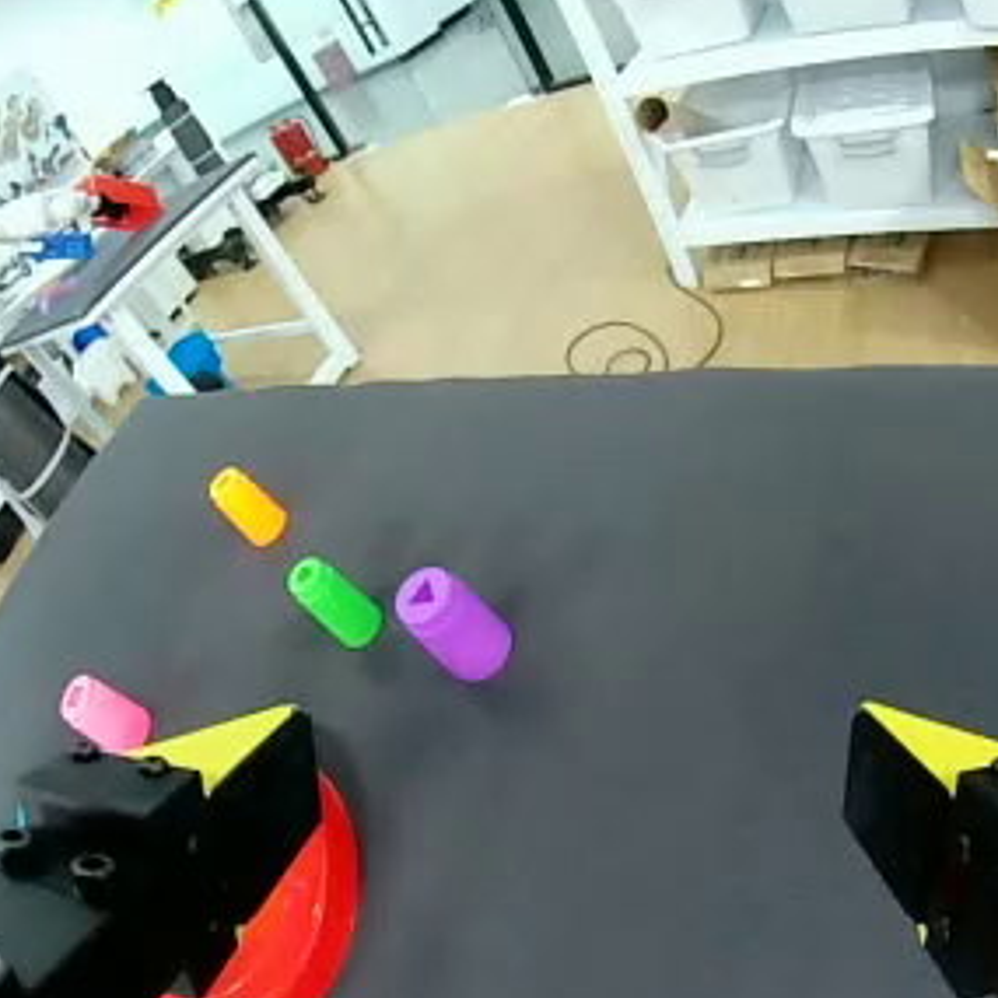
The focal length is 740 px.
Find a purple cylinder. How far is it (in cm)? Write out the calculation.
Position in the image: (453, 625)
Opposite edges: (407, 579), (499, 671)
Apparent span = √((499 - 407)² + (671 - 579)²) = 130 px
Actual span ≈ 6.3 cm
Distance = focal length · actual span / apparent span = 740 · 6.3 / 130 = 35.9 cm
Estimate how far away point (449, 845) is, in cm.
29.5
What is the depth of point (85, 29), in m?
3.29
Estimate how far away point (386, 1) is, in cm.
364.8
